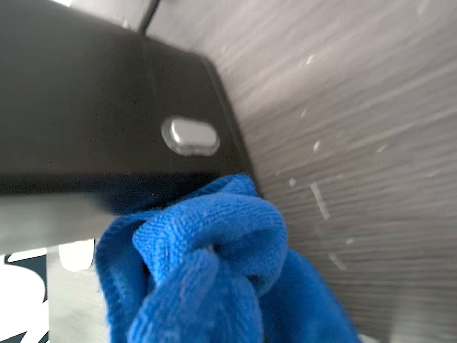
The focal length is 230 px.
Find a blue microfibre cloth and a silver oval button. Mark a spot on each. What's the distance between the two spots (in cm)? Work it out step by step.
Blue microfibre cloth: pixel (205, 284), depth ≈ 5.5 cm
Silver oval button: pixel (189, 136), depth ≈ 11.8 cm
Gap in the image plane ≈ 3.9 cm
Depth gap = 11.8 - 5.5 = 6.3 cm
Total distance = √(gap in the image plane² + depth gap²) = √(3.9² + 6.3²) = 7.4 cm
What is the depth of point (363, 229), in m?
0.100
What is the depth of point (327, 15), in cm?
11.3
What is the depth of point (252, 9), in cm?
14.5
